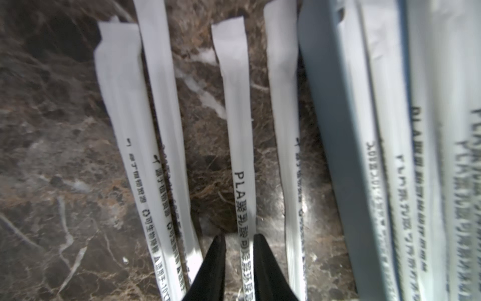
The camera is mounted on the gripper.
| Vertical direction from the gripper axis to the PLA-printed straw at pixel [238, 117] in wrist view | Up |
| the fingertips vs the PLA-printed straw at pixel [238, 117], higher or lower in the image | Lower |
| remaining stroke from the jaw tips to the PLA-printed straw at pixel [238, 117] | 2cm |
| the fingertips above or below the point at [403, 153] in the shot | Below |
